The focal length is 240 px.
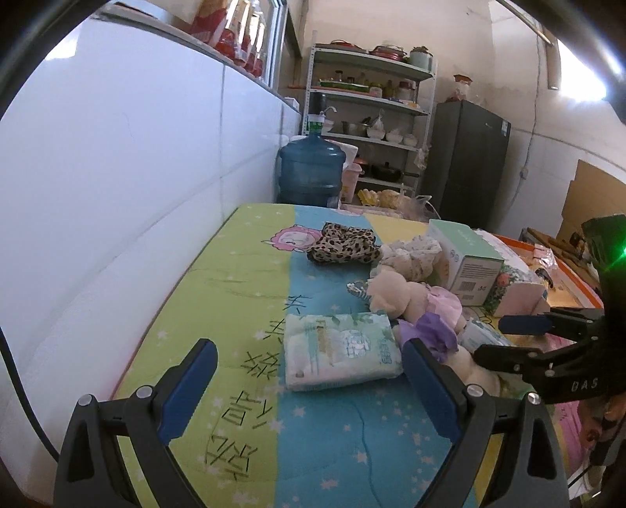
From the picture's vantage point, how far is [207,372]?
0.093 metres

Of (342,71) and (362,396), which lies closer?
(362,396)

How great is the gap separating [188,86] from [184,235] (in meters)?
0.174

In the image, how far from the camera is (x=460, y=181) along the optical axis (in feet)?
5.133

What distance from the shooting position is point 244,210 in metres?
0.407

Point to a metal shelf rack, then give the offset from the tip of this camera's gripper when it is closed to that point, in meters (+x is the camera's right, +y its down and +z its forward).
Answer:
(371,99), offset (0.470, -1.376, 1.322)

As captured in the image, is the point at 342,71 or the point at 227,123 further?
the point at 342,71

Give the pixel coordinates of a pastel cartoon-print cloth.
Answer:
(234, 297)

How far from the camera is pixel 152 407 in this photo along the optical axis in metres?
0.057

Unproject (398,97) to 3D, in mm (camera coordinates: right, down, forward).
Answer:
(774, -1544, 1592)

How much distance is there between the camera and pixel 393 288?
193 millimetres

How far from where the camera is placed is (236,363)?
16.2 centimetres

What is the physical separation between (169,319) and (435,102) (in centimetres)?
252.7

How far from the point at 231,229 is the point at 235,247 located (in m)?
0.058

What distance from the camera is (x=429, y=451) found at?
0.358 ft

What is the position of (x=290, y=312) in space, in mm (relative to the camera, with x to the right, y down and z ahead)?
(-18, 35, 210)

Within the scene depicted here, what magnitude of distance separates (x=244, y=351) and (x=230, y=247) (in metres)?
0.166

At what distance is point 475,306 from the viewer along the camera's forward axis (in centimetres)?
23.4

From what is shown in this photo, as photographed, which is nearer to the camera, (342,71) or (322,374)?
(322,374)

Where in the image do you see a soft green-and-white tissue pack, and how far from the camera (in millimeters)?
[339,351], 146 millimeters
